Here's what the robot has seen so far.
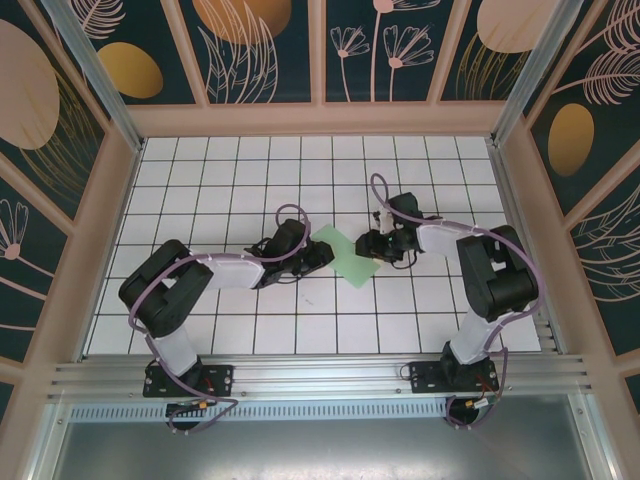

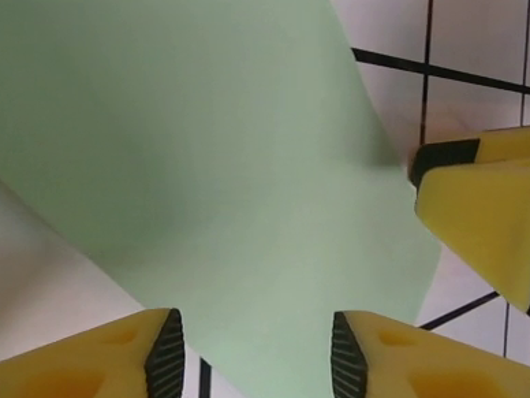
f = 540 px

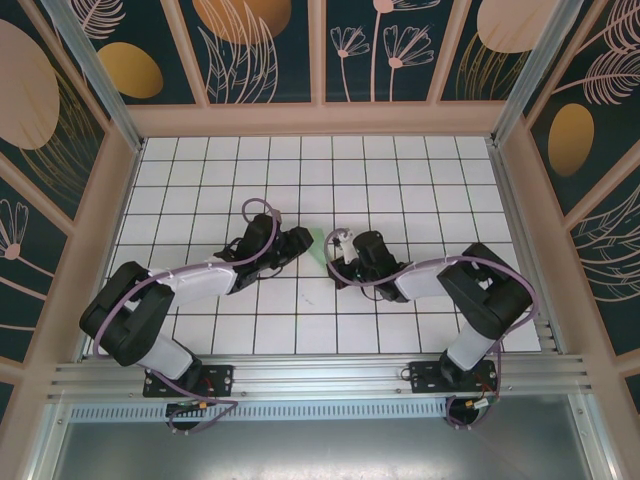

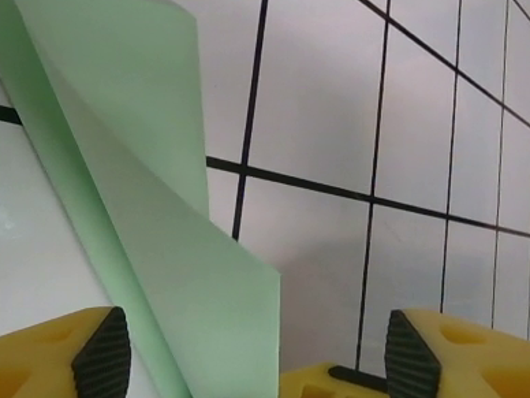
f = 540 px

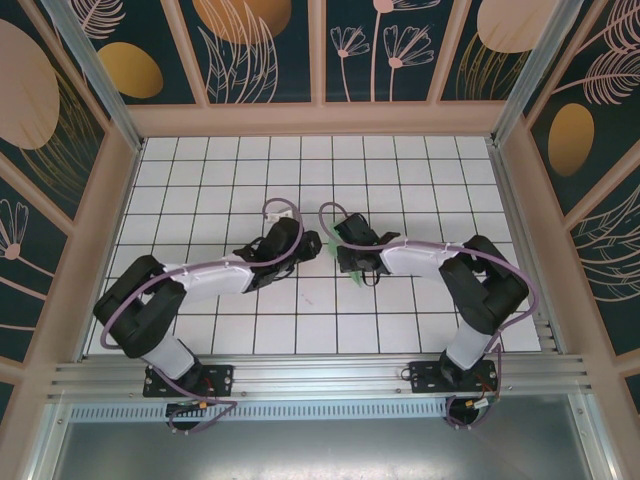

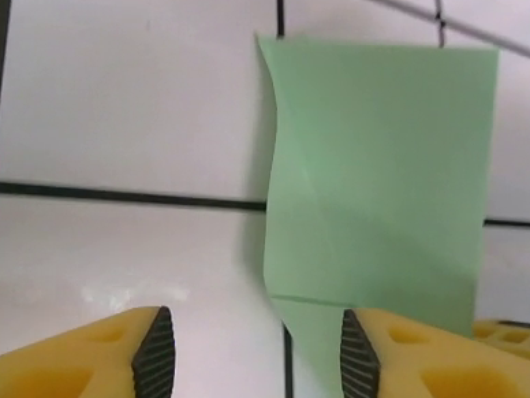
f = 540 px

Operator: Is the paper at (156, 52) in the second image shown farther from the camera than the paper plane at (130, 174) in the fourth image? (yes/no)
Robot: No
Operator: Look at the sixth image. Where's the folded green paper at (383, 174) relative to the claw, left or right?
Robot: right
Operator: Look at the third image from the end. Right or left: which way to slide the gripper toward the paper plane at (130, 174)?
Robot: left
